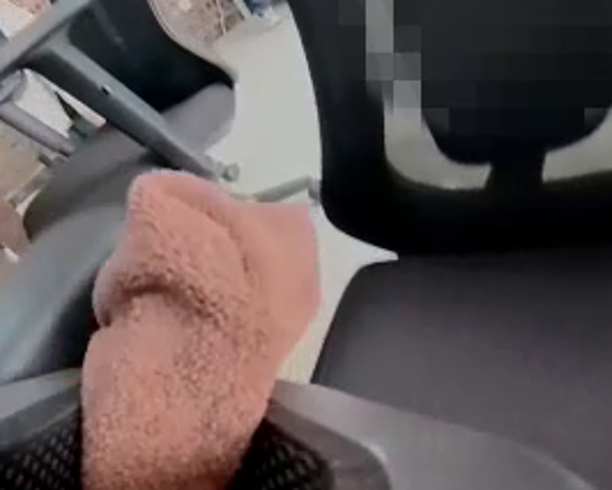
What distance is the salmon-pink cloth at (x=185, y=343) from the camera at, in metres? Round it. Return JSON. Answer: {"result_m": 0.07}
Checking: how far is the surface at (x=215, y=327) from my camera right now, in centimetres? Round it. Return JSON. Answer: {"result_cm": 7}
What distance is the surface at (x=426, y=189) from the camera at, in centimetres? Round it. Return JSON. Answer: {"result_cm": 27}
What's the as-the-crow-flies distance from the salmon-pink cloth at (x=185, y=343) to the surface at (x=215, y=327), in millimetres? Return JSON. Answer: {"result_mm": 7}
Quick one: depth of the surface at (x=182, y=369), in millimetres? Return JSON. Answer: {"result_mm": 65}
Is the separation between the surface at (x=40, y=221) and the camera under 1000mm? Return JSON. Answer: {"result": true}
